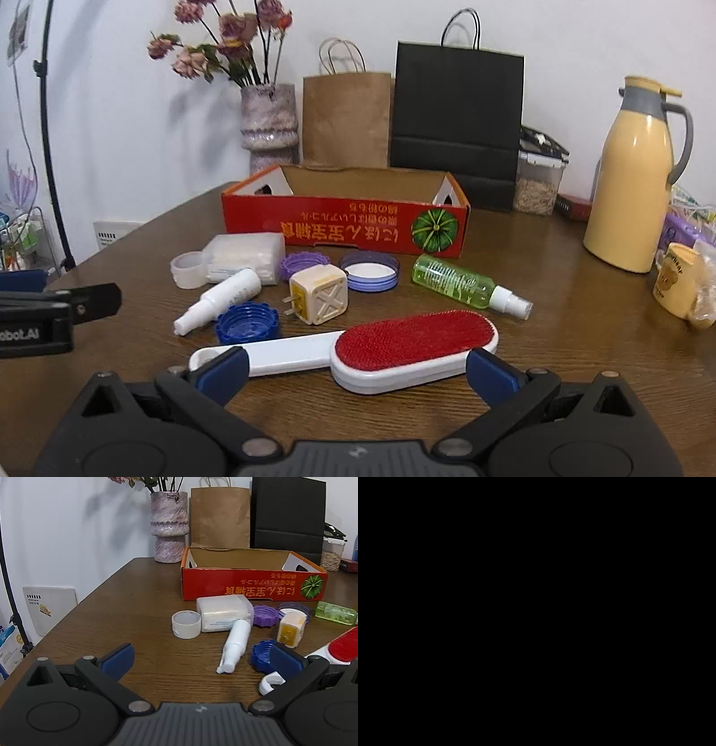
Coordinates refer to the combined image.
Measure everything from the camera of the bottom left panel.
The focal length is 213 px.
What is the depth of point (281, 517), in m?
0.624
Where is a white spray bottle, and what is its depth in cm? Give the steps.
Position in the image: (235, 641)
Opposite edges: (224, 643), (244, 653)
Size in the image = √((244 − 224)² + (653 − 643)²) = 22 px
True size ≈ 2.8 cm
Distance = focal length × true size ÷ size in the image = 213 × 2.8 ÷ 22 = 27.1 cm
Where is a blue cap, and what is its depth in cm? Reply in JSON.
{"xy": [260, 656], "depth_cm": 24.8}
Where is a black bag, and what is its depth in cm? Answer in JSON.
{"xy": [287, 513], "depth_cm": 61.9}
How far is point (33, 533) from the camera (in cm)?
77.6
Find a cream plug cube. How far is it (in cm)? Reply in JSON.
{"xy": [290, 631], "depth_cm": 28.0}
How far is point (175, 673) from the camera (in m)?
0.245
